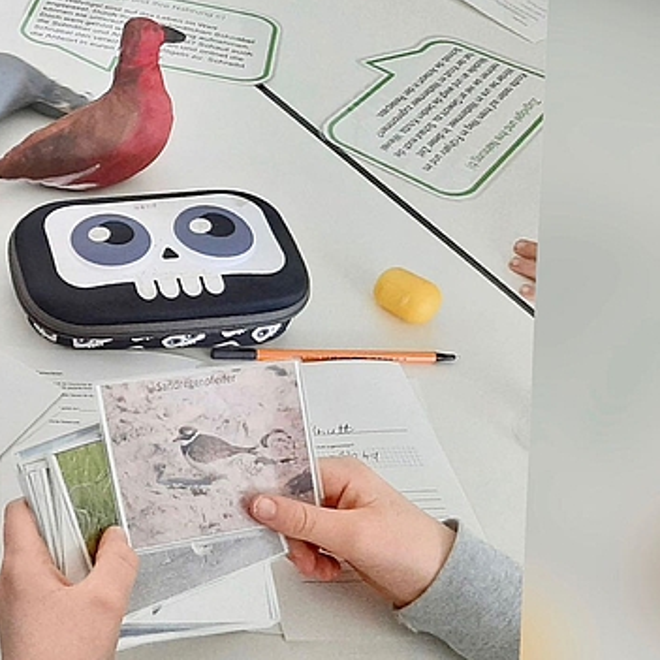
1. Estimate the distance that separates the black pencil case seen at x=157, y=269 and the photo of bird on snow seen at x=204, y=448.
Best guess: 0.205m.
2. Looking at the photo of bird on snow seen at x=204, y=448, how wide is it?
0.128m or so.
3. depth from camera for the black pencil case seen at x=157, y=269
Its depth is about 1.405m.
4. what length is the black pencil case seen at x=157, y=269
Estimated 0.217m.
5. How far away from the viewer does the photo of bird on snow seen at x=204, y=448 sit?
The depth is 1.236m.
